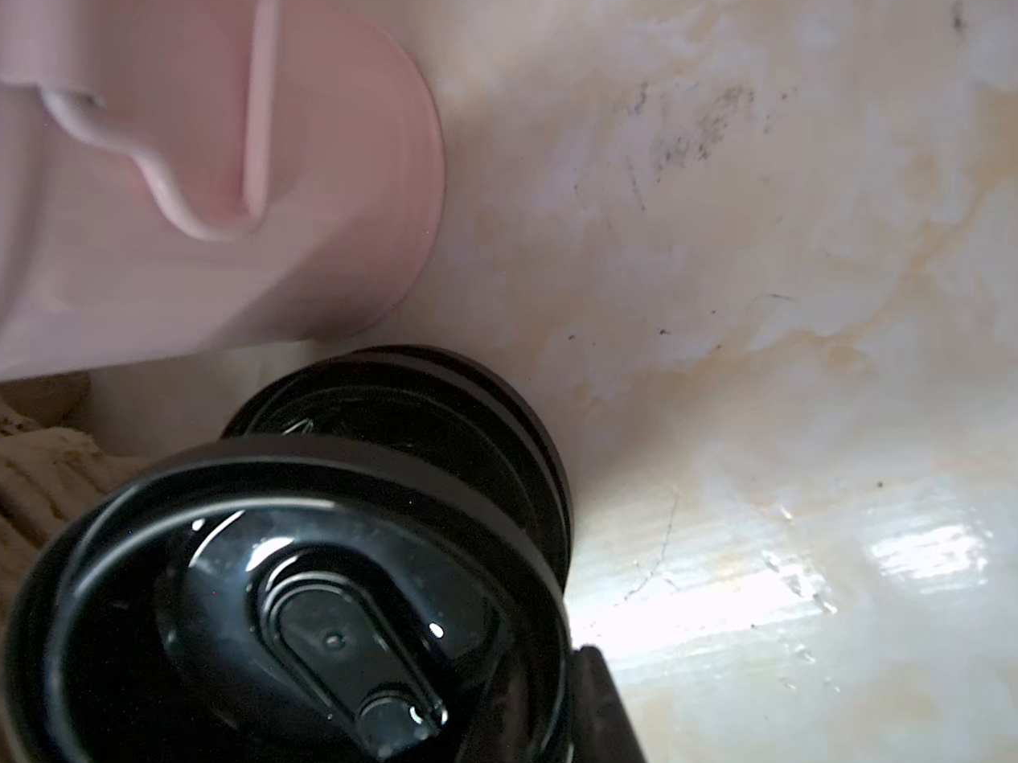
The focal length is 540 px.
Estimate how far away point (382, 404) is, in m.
0.12
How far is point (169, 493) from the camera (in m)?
0.07
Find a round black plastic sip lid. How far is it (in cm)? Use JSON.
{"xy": [267, 622], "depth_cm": 8.6}
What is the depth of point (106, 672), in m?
0.08
